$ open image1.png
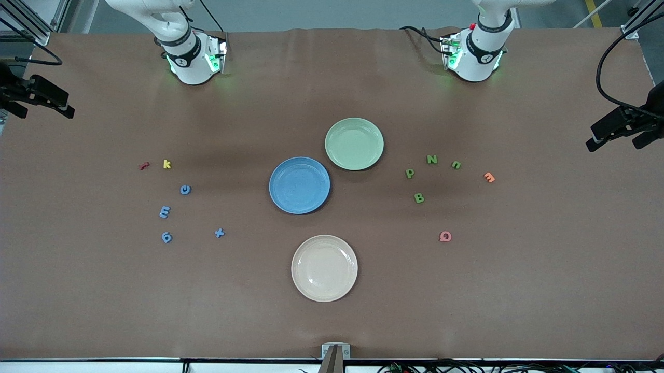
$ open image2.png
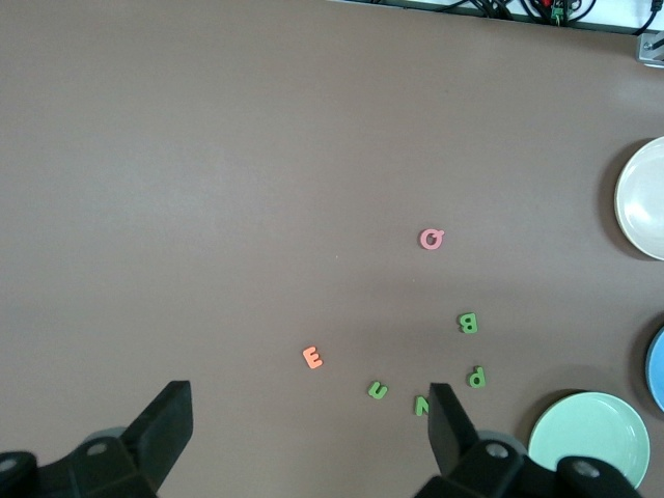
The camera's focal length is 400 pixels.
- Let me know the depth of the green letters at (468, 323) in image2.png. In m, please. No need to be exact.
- Depth: 0.64 meters.
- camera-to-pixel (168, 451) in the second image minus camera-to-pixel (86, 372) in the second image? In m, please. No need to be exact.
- My estimate is -0.48 meters.
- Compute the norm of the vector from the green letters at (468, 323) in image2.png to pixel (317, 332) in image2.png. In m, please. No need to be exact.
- ~0.24 meters
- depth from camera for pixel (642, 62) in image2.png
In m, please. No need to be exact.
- 0.64 meters from the camera.
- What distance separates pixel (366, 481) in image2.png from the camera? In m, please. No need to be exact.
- Somewhere near 0.64 meters.
